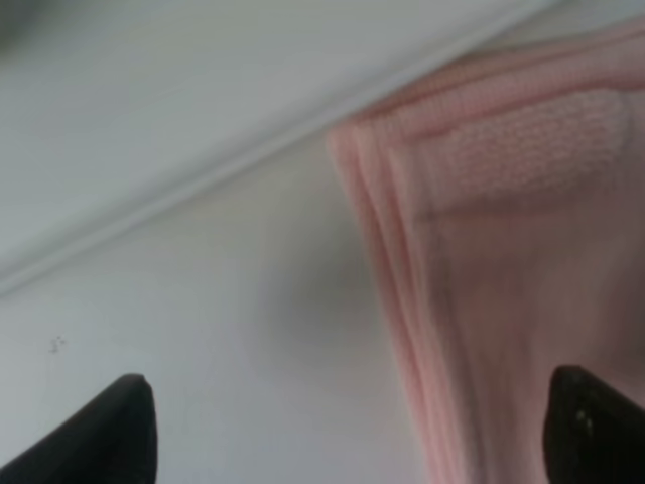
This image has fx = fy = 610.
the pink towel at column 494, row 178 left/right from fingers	0.033 meters right
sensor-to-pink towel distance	0.135 meters
